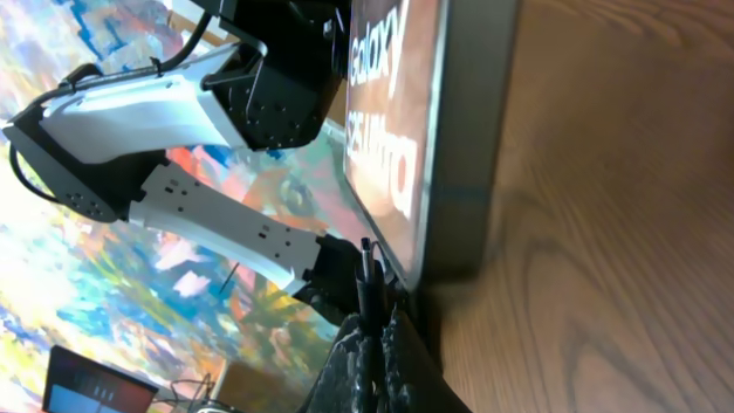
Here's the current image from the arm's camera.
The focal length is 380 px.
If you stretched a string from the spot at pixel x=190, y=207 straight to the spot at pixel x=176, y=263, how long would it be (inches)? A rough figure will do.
about 40 inches
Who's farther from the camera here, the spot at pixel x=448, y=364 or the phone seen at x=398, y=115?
the spot at pixel x=448, y=364
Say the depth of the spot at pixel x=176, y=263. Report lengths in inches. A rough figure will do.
about 50 inches
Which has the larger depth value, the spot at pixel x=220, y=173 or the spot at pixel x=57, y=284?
the spot at pixel x=57, y=284
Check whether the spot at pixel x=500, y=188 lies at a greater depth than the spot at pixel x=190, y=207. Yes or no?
yes
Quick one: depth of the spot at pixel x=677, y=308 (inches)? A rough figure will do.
about 10 inches
